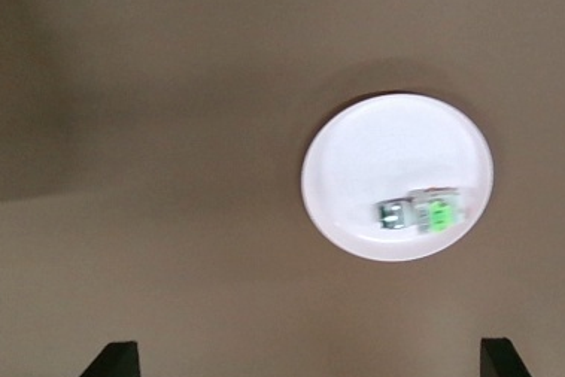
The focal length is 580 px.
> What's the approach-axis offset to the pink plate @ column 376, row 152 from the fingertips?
The pink plate @ column 376, row 152: 0.401 m.
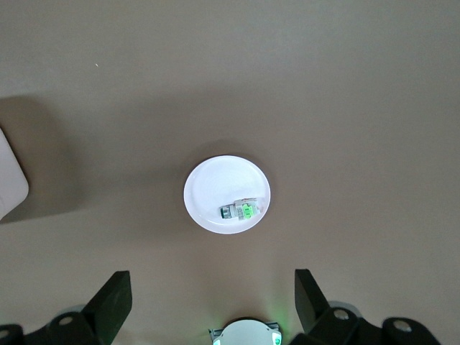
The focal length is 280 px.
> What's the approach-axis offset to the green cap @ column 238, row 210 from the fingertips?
The green cap @ column 238, row 210: 0.426 m.
